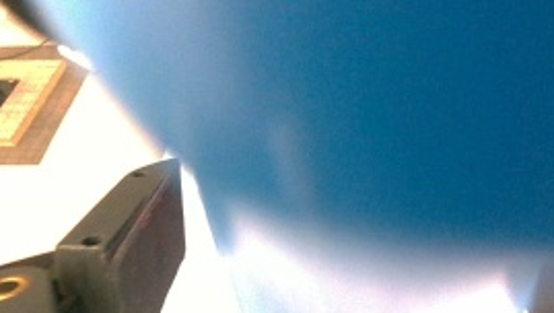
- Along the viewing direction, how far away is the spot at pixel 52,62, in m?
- About 1.691 m
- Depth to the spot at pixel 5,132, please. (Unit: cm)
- About 142.8 cm
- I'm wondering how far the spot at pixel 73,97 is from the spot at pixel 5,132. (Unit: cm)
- About 24.1 cm
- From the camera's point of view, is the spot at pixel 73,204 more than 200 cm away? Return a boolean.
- False
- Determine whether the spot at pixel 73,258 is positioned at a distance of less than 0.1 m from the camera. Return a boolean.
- True
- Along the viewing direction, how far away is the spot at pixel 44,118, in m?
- About 1.490 m
